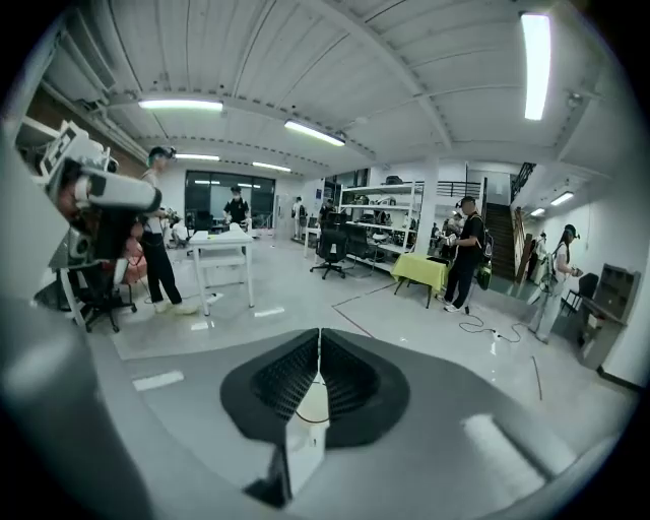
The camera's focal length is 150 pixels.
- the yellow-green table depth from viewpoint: 1.96 meters.
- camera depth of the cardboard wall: Not in this picture.
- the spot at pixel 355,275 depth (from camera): 3.02 meters.
